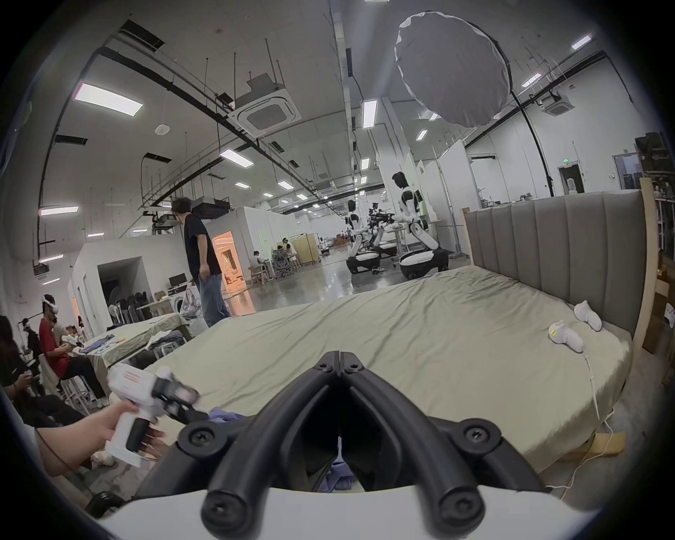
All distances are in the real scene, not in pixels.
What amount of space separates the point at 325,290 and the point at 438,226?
2.809 meters

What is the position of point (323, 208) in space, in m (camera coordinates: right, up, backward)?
(-0.578, 2.695, -8.435)

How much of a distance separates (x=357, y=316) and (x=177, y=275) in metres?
8.296

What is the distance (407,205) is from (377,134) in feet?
16.095

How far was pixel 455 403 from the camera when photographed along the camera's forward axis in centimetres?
29.9

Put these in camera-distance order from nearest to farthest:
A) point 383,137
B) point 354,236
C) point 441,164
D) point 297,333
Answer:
point 297,333 → point 441,164 → point 354,236 → point 383,137

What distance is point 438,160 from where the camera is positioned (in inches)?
115.97

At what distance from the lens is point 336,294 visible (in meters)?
3.279

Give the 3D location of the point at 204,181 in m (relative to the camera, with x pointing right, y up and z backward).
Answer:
(-5.738, 3.844, -6.862)

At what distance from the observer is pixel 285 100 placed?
2.425 meters

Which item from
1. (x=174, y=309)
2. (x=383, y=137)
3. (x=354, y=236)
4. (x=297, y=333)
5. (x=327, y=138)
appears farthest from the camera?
(x=327, y=138)

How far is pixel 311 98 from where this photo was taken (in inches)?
183.07

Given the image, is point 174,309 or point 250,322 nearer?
point 250,322

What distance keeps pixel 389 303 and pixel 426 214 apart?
3125 millimetres

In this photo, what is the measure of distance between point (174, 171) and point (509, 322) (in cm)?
931.4

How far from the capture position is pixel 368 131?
19.363ft

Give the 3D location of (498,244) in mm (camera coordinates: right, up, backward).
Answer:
(806, 127, -785)

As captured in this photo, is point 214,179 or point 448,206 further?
point 214,179

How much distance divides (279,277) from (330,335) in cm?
684.5

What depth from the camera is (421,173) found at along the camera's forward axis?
157.75 inches

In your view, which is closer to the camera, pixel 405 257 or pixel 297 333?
pixel 297 333

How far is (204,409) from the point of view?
16.31 inches

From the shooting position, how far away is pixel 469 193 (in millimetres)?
2323
